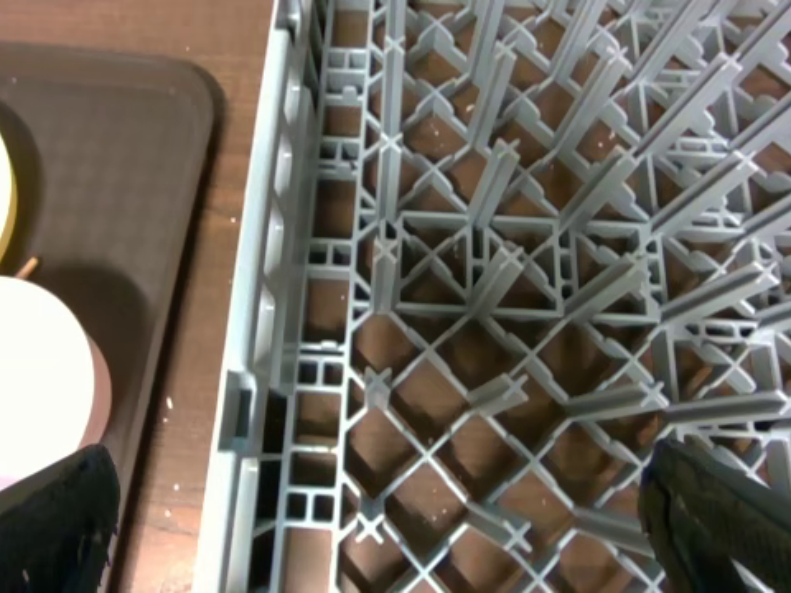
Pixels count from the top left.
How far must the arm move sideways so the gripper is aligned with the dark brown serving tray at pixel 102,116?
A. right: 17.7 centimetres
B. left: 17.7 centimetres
B.
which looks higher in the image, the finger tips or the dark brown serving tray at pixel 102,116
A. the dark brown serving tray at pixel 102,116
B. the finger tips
A.
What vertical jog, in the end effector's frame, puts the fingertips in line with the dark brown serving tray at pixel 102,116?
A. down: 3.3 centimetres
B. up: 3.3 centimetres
B.
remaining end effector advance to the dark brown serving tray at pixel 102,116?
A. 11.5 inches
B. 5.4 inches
A.
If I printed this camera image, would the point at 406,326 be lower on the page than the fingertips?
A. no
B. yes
A.
